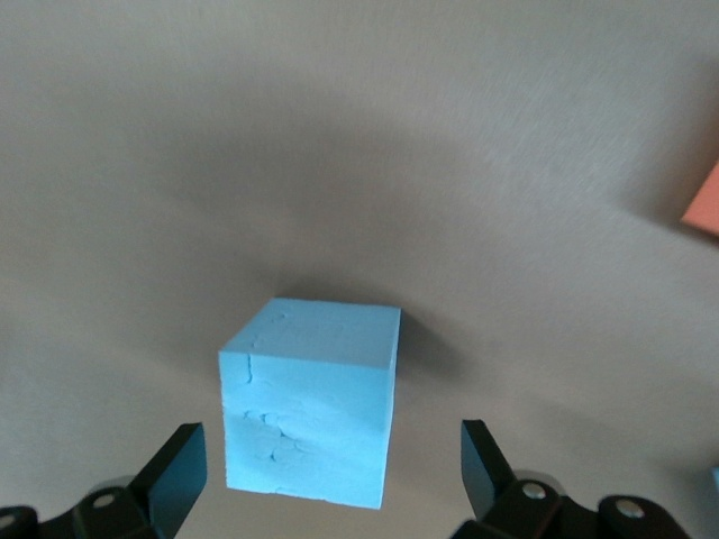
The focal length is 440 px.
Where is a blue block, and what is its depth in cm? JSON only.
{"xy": [308, 370], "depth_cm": 15.2}
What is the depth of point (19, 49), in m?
0.191
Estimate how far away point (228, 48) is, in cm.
17.9
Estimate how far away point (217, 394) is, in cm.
22.6
